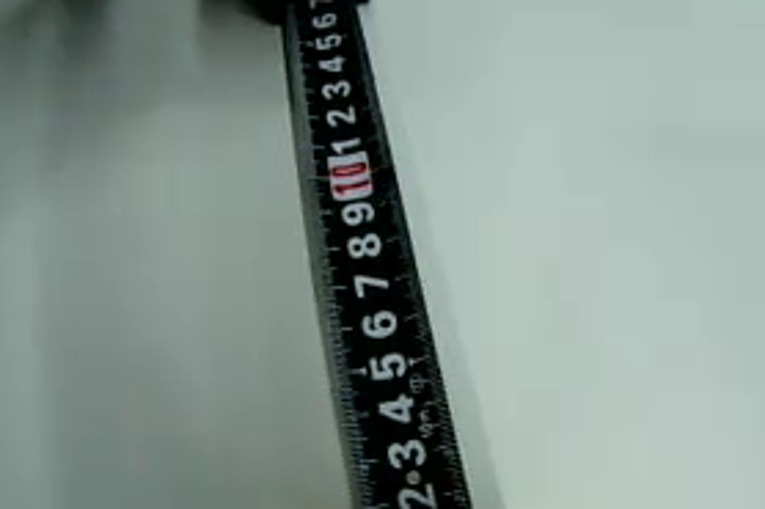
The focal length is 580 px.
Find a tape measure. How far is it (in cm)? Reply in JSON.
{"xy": [403, 447], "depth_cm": 11.2}
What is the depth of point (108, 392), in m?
0.14
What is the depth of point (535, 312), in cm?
14.2
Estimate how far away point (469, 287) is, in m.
0.14
